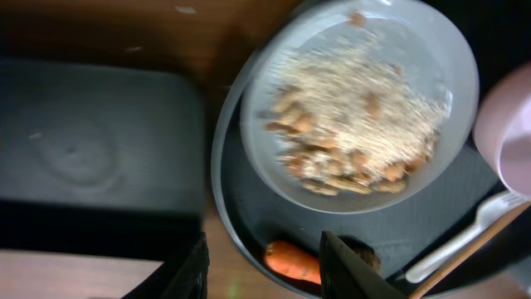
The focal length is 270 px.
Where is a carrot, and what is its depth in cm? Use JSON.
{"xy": [290, 262], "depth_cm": 28.4}
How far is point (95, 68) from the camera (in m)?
0.226
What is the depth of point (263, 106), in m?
0.225
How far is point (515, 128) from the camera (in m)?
0.243
